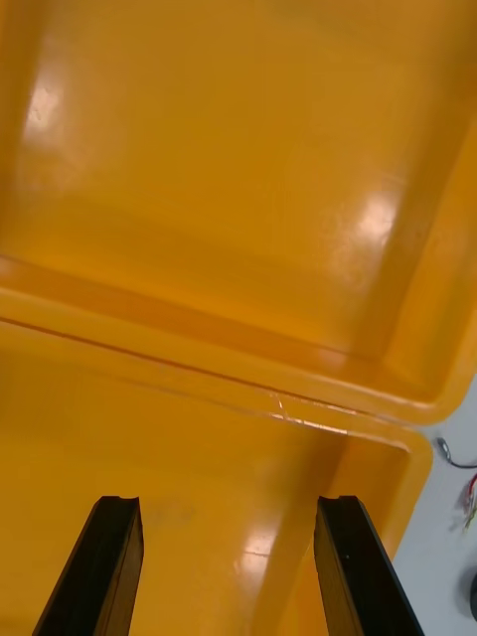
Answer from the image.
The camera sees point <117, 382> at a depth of 27.4 centimeters.
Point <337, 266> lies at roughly 27.6 centimeters from the camera.
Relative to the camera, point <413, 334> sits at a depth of 27.2 centimeters.
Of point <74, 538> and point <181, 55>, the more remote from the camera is point <74, 538>.
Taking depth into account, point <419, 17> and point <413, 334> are 20.7 centimeters apart.
